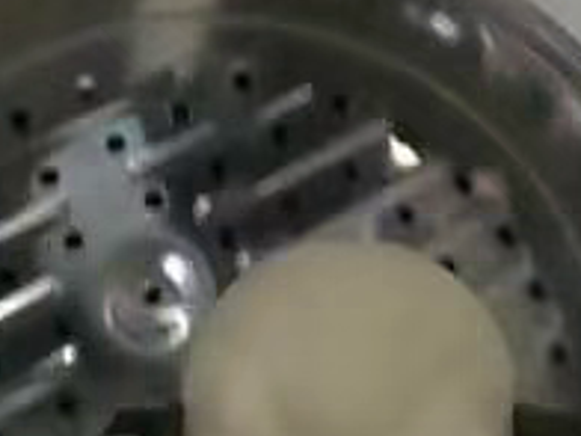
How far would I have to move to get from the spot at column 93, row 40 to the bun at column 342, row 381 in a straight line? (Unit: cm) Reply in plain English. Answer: Between the spot at column 93, row 40 and the bun at column 342, row 381, the distance is 17.7 centimetres.
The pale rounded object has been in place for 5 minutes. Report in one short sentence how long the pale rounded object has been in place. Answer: The pale rounded object has been in place for 5 minutes.
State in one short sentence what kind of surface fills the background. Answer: The background is a shiny grey surface with small dark holes and raised ridges, inside a curved rim.
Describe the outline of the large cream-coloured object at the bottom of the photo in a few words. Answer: Rounded, like a dome
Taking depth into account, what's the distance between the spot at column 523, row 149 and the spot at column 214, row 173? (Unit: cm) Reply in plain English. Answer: The estimated distance from the spot at column 214, row 173 to the spot at column 523, row 149 is 10.7 centimetres.
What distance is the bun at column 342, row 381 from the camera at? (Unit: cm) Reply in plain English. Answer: Along the camera's viewing axis, the bun at column 342, row 381 is 21.0 centimetres out.
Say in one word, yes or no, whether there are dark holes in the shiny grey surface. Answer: Yes
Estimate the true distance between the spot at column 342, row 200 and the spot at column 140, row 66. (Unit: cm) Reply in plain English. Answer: The segment joining the spot at column 342, row 200 and the spot at column 140, row 66 has a length of 8.4 centimetres.
